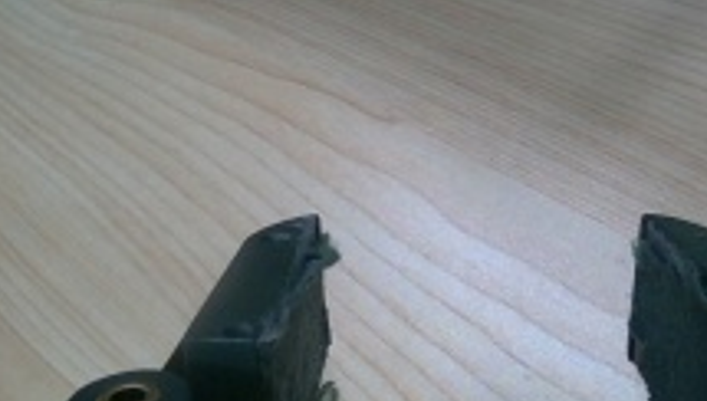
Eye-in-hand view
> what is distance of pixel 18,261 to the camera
around 24.6 centimetres
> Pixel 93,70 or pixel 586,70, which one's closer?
pixel 586,70
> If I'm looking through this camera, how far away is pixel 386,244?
around 19.4 centimetres
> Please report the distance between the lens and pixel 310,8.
around 25.5 centimetres
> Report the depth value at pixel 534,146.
around 19.1 centimetres
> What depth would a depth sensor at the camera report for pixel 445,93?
around 21.2 centimetres
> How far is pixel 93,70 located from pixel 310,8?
around 9.0 centimetres
